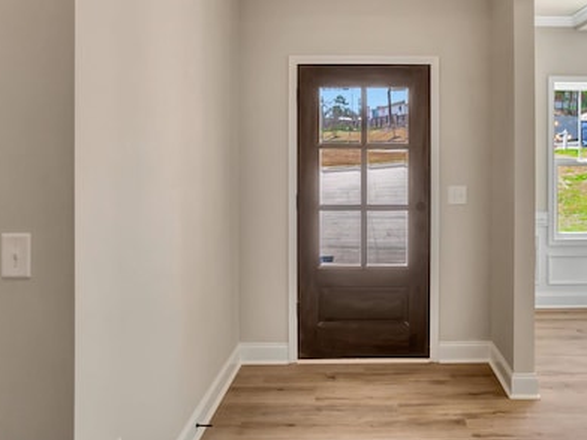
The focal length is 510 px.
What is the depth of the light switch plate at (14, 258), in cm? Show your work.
Edge pixels: (16, 232), (16, 278)
Real span ≈ 12.9 cm
Apparent span = 278 − 232 = 46 px
Depth = focal length × real span ÷ apparent span = 510 × 12.9 ÷ 46 = 143.0 cm
